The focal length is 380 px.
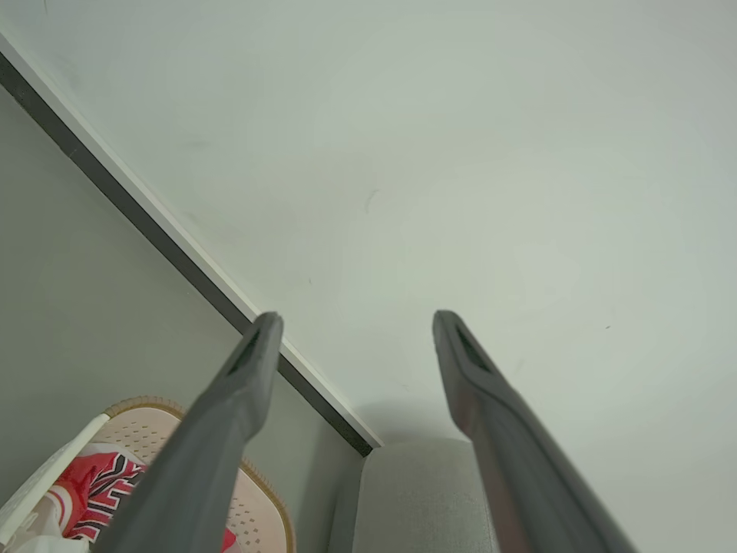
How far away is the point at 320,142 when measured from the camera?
21.26 inches

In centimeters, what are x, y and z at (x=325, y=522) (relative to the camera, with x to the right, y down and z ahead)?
(-8.4, 48.4, 70.7)

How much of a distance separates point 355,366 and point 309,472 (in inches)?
9.17

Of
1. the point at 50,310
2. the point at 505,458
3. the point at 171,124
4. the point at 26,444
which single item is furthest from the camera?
the point at 171,124

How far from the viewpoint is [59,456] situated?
266 mm

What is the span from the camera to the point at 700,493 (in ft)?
2.87

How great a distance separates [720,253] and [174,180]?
84.4cm

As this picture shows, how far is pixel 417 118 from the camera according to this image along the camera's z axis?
513mm

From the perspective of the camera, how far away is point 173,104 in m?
0.53

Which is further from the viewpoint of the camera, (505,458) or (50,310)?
(50,310)

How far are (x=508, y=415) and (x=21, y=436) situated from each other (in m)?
0.53

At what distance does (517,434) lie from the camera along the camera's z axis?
0.07 metres

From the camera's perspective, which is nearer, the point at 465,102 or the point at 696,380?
the point at 465,102

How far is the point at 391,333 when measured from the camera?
27.90 inches

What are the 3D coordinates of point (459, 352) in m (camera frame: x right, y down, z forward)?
(0.021, 0.018, 0.088)

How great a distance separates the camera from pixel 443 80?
48.8cm

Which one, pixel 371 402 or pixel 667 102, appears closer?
pixel 667 102

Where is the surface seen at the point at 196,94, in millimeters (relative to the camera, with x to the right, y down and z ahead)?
(-239, -254, 518)

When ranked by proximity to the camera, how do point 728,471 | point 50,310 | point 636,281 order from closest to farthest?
point 50,310 < point 636,281 < point 728,471

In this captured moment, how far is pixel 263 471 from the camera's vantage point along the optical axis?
638 mm

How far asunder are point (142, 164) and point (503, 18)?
0.54 m

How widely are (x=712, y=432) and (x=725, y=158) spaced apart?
1.939 feet

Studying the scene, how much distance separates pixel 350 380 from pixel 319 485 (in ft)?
0.72
